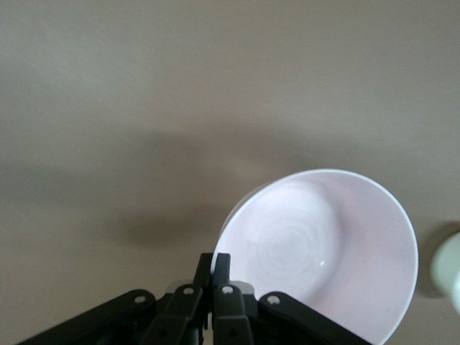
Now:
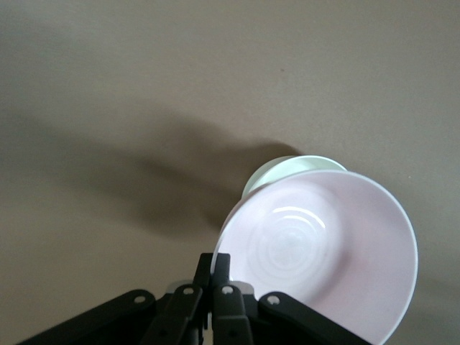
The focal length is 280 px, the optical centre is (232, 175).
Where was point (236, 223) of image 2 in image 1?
moved
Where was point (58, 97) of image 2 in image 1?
hidden
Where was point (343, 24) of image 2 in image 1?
out of view
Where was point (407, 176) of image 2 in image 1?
out of view
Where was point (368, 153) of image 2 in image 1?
out of view
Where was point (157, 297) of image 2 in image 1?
on the gripper
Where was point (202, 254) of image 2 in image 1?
on the gripper
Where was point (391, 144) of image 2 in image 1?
out of view
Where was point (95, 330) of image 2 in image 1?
on the gripper
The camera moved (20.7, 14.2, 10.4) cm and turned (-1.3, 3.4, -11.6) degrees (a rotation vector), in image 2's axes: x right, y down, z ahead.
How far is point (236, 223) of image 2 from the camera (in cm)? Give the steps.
Match in image 1: it moved, so can't triangulate
Estimated depth: about 18.0 cm
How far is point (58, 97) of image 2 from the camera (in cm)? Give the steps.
Match in image 1: hidden, so can't triangulate
Estimated depth: about 23.4 cm
